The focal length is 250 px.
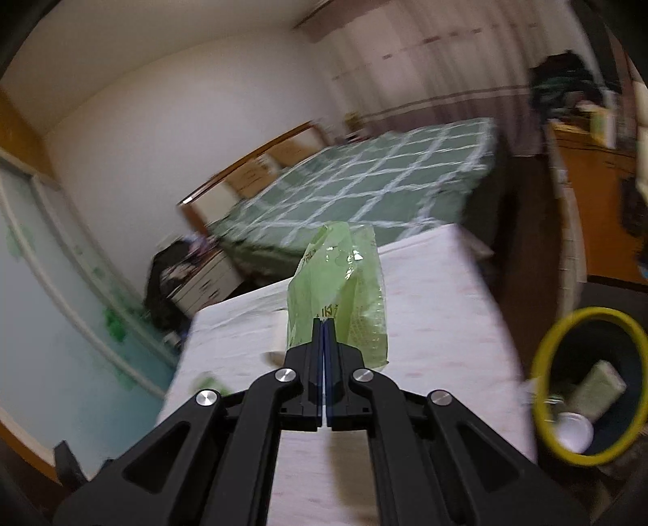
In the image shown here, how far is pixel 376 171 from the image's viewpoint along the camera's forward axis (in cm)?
147.3

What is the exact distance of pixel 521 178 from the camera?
1.649 m

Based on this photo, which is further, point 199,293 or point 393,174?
point 199,293

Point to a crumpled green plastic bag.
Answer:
(338,295)

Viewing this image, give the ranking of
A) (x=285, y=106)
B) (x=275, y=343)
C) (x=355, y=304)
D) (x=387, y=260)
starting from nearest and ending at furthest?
1. (x=355, y=304)
2. (x=275, y=343)
3. (x=387, y=260)
4. (x=285, y=106)

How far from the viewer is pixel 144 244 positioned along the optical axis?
1915mm

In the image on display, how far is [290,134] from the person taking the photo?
2.664 meters

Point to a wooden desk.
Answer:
[595, 194]

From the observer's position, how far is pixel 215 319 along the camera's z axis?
0.571m

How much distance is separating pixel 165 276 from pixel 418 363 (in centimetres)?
201.8

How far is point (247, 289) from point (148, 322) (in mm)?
977

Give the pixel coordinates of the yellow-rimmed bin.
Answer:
(589, 384)

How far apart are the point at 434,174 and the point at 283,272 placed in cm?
93.7

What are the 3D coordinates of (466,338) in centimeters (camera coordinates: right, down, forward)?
(18.1, 9.3, 26.3)

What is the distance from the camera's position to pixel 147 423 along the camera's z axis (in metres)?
0.603

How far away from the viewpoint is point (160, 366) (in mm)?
1261

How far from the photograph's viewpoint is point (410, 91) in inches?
89.30

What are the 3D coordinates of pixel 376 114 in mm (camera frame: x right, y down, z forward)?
(715, -1974, 2785)

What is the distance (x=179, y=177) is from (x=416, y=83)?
2771 millimetres

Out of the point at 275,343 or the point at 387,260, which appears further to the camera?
the point at 387,260
